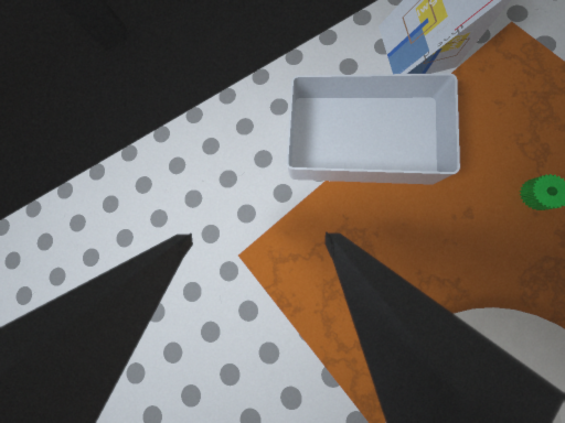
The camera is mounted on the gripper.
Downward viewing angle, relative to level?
~80°.
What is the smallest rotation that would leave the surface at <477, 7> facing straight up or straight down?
~54°.
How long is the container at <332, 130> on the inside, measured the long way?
~128 mm.
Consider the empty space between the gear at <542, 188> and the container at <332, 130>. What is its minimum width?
~65 mm.
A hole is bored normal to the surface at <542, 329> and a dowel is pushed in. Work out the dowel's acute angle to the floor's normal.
~22°.
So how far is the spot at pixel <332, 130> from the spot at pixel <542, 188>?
~172 mm.
